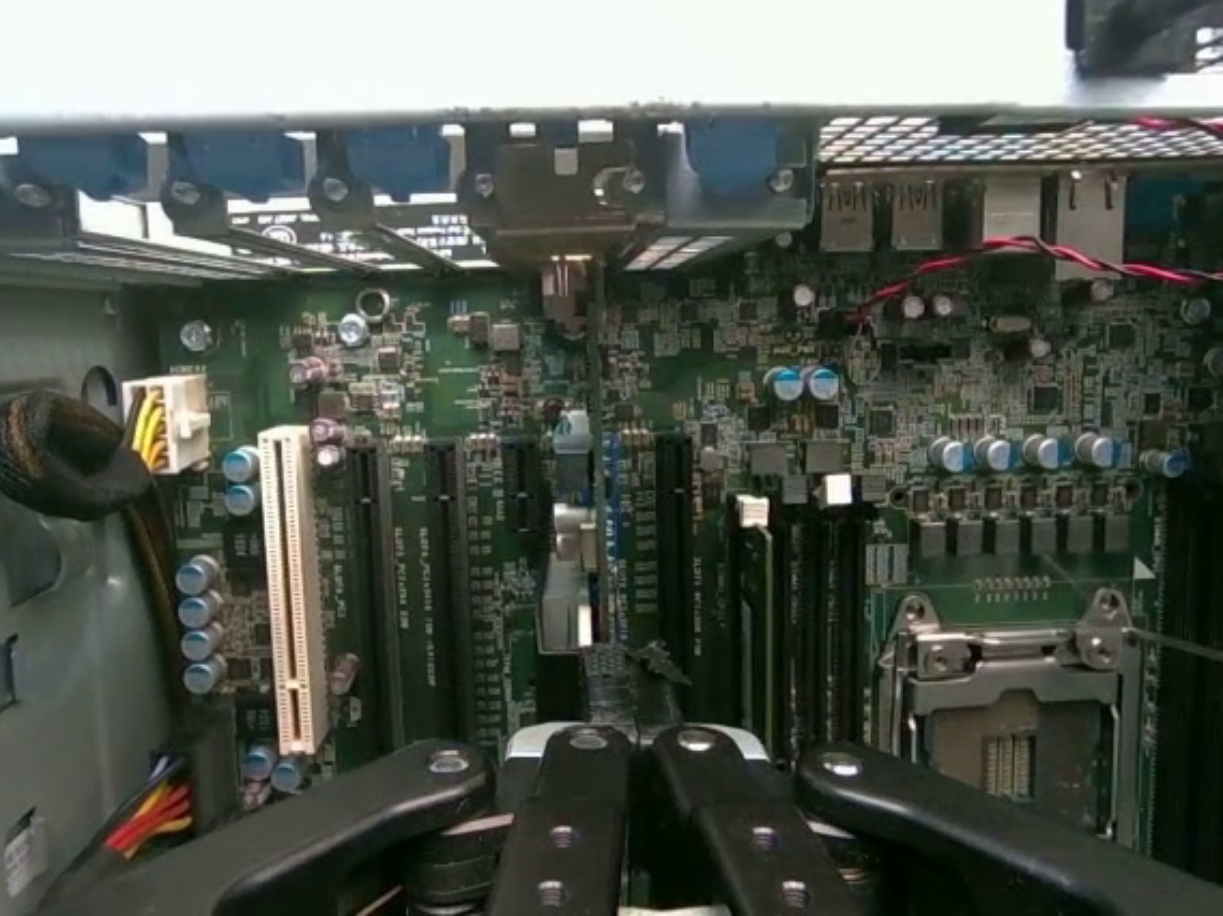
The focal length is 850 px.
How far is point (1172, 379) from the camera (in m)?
0.232
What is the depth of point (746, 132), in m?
0.102
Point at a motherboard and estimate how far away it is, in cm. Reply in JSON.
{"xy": [878, 519], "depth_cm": 23.3}
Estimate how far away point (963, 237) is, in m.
0.213
